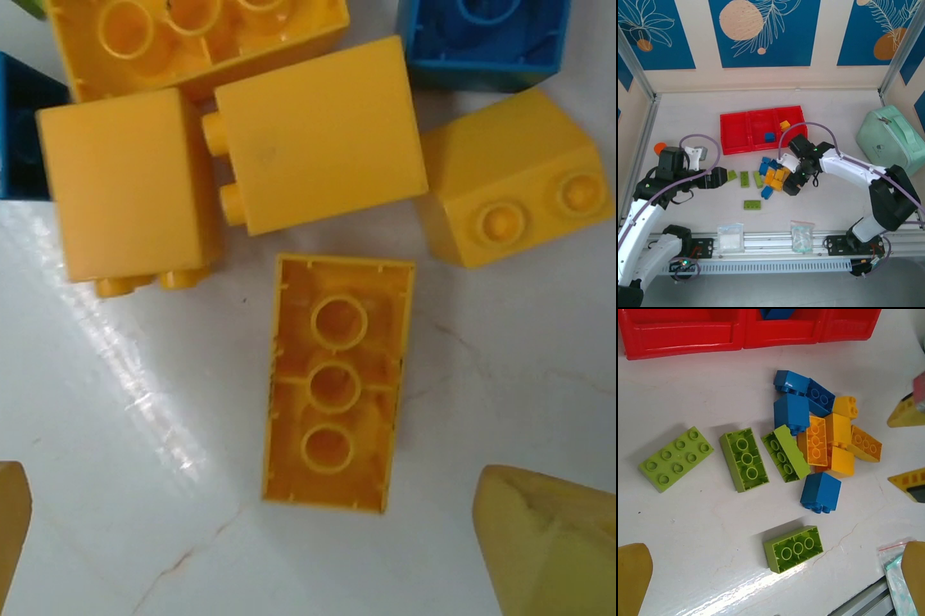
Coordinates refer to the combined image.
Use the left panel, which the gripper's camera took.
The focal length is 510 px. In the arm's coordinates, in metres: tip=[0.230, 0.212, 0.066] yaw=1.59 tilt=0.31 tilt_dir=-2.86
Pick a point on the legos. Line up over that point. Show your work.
Legos: at (128, 180)
Going straight down, the gripper lands at: (262, 425)
Gap right in the image: about -0.029 m
Gap up in the image: about 0.058 m
Image right, in the arm's axes = (cos(yaw), sin(yaw)) = (cos(1.59), sin(1.59)) = (-0.019, 1.000)
Image up, in the arm's axes = (-sin(yaw), cos(yaw)) = (-1.000, -0.019)
Move = gap right * image right + gap up * image up = -0.029 * (-0.019, 1.000) + 0.058 * (-1.000, -0.019) = (-0.057, -0.030) m
Target = tip + move = (0.230, 0.212) + (-0.057, -0.030) = (0.173, 0.182) m
Length of the move = sqrt((-0.057)^2 + (-0.030)^2) = 0.064 m
Already lined up (within 0.02 m)? 0.064 >= 0.02, so no
